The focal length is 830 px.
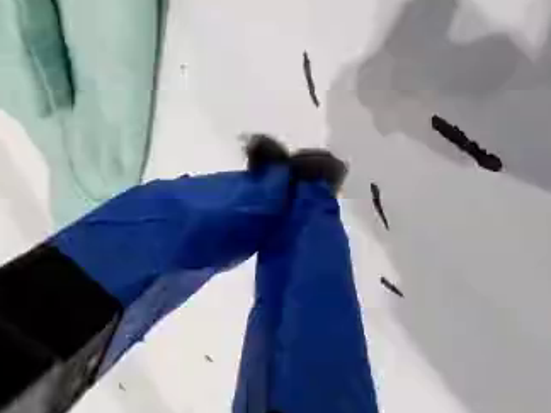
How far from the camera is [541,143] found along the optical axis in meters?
0.162

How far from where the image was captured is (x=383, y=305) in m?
0.208

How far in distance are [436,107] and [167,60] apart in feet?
0.361

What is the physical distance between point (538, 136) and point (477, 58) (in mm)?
21

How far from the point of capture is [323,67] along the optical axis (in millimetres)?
207

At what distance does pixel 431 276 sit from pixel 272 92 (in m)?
0.067

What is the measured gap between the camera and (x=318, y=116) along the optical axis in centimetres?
21.2

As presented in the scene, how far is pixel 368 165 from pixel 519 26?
0.053 meters

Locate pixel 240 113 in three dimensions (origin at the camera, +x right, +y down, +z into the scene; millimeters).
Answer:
(-10, -27, 239)

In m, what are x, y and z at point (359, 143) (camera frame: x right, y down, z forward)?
(0.020, -0.015, 0.202)

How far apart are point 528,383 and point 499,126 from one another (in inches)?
2.18

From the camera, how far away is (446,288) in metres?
0.190

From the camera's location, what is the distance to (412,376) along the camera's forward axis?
0.205m

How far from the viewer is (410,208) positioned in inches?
7.61

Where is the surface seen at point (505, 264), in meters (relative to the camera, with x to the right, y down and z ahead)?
(0.048, 0.012, 0.175)

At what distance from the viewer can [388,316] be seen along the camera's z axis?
20.7cm

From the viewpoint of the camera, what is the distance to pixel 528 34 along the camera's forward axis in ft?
0.522
